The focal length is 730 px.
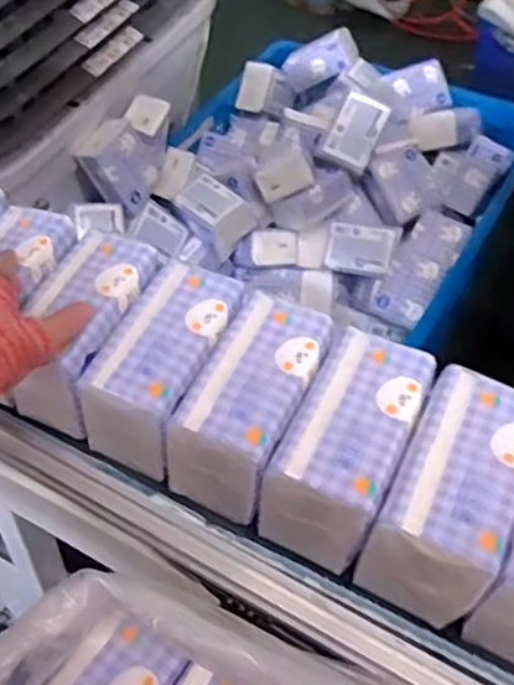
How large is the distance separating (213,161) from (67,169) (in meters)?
0.346

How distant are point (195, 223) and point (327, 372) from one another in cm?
88.4

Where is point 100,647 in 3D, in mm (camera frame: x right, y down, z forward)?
(-93, 182, 422)

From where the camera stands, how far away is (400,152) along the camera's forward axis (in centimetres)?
129.9

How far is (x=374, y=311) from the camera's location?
124.4cm

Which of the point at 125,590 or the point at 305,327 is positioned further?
the point at 305,327

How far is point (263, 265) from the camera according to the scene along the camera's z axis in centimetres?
134.3

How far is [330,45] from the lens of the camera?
145.3 cm

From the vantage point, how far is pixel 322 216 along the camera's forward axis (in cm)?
133.0

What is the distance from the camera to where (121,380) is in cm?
43.8

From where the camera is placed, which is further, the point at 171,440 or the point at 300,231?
the point at 300,231

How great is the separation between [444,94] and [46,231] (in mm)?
1103

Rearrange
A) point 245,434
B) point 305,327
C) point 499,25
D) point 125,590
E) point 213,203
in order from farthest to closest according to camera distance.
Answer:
1. point 499,25
2. point 213,203
3. point 305,327
4. point 245,434
5. point 125,590

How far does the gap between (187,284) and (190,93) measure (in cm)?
102.1

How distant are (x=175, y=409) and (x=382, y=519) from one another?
0.134 metres

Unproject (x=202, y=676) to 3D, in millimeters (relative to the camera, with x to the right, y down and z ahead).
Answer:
(-32, 194, 418)

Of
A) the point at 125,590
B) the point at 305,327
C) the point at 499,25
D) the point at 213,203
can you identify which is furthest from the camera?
the point at 499,25

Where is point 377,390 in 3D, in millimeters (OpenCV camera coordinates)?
(69, 29, 446)

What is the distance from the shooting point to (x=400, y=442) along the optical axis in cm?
43.2

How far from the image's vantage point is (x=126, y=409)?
0.433 meters

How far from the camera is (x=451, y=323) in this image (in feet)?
5.057

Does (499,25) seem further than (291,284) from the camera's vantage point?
Yes

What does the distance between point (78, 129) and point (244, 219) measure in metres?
0.318
